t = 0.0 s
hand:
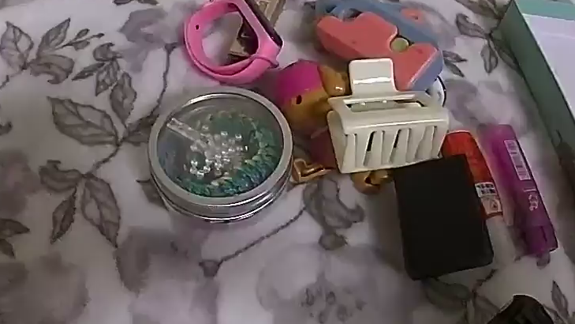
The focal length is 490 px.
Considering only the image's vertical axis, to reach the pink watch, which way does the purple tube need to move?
Up
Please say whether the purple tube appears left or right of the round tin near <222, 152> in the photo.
Right
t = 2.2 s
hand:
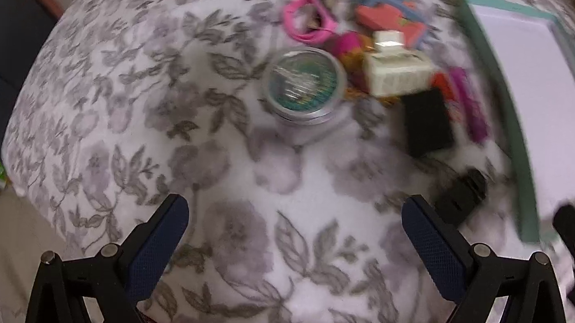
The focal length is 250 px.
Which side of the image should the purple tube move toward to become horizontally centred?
Left
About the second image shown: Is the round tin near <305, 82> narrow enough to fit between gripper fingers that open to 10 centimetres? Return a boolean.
True
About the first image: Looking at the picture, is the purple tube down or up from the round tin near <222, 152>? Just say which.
Down
